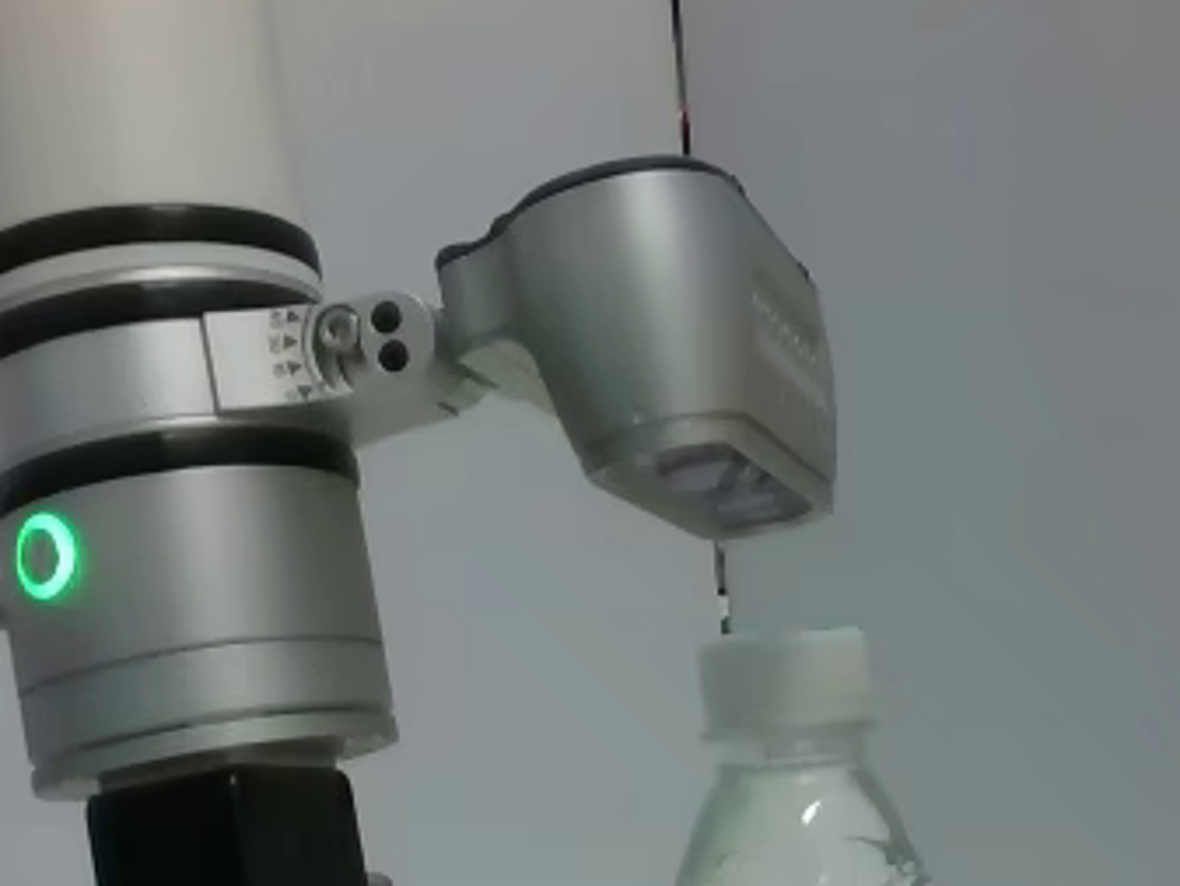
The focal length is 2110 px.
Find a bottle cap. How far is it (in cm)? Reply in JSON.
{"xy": [786, 681], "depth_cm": 38.6}
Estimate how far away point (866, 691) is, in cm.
39.8
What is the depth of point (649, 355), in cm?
30.6
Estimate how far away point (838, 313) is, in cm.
87.7
